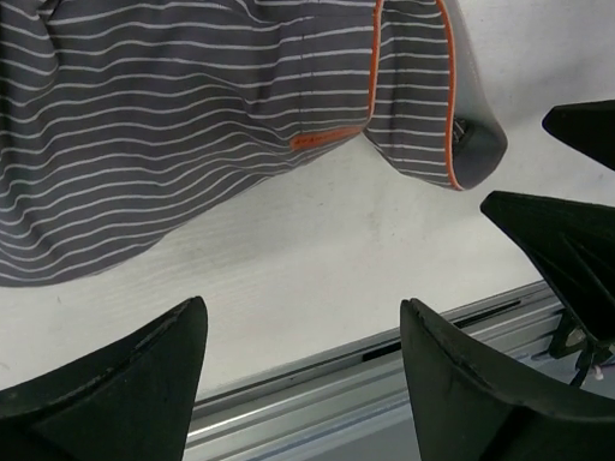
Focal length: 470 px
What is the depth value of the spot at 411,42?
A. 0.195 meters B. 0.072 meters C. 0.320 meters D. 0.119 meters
A. 0.195 meters
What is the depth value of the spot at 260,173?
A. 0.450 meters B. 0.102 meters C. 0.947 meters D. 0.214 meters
D. 0.214 meters
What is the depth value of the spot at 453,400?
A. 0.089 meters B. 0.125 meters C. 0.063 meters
A. 0.089 meters
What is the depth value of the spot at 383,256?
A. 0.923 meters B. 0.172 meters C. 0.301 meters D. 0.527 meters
C. 0.301 meters
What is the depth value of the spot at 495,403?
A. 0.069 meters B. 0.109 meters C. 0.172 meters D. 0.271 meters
A. 0.069 meters
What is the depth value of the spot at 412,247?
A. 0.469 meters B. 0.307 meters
B. 0.307 meters
